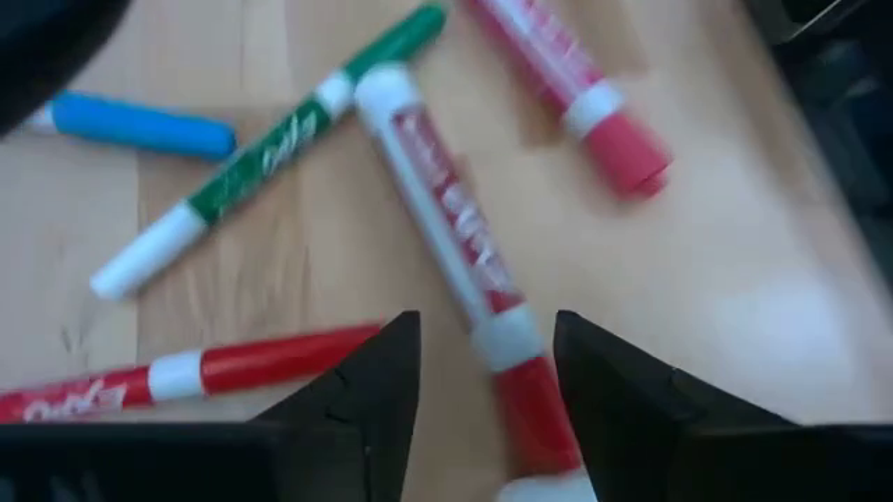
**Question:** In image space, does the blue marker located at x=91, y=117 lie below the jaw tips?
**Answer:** No

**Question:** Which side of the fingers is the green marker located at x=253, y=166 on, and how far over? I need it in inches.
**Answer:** Left: 2.6 inches

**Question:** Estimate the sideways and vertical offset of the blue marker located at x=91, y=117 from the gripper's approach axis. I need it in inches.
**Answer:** Left: 4.4 inches; up: 1.9 inches

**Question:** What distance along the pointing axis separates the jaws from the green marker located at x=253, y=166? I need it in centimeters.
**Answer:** 3.4 centimeters

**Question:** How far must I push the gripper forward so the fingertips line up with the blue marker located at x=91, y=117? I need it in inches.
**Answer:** 1.3 inches

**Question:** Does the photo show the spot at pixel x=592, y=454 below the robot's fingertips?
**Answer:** Yes

